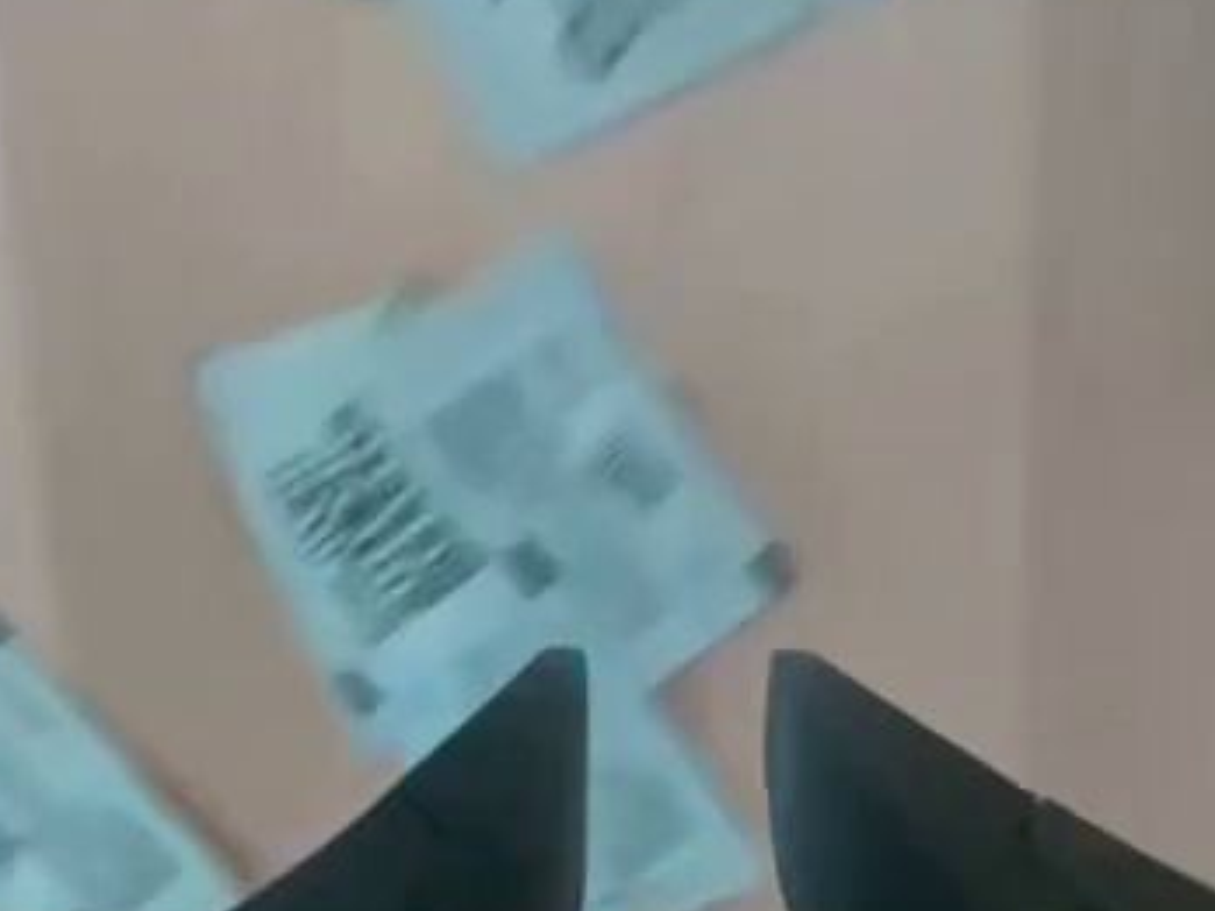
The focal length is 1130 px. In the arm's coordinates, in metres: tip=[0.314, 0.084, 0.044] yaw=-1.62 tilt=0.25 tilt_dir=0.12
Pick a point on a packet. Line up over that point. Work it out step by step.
Packet: at (497, 514)
Where the gripper would land: (658, 609)
Error right in the image ≈ -0.024 m
Error up in the image ≈ 0.014 m
Image right, in the arm's axes = (cos(yaw), sin(yaw)) = (cos(-1.62), sin(-1.62)) = (-0.049, -0.999)
Image up, in the arm's axes = (-sin(yaw), cos(yaw)) = (0.999, -0.049)
Move = error right × image right + error up × image up = -0.024 × (-0.049, -0.999) + 0.014 × (0.999, -0.049) = (0.015, 0.023) m
Target = tip + move = (0.314, 0.084) + (0.015, 0.023) = (0.329, 0.107) m
Length of the move = √(0.015² + 0.023²) = 0.027 m
Lined up before moving (within 0.02 m)? 0.027 ≥ 0.02, so no
